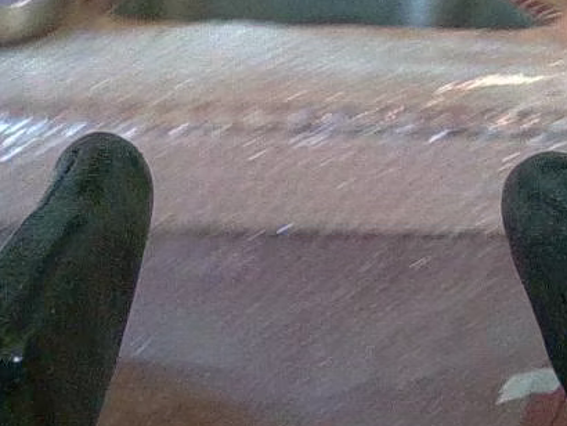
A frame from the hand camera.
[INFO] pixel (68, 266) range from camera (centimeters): 7.0
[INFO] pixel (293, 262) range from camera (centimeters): 34.6
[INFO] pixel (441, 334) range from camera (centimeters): 42.0
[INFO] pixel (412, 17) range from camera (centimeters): 70.5
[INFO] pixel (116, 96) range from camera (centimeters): 30.2
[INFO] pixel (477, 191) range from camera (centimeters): 30.6
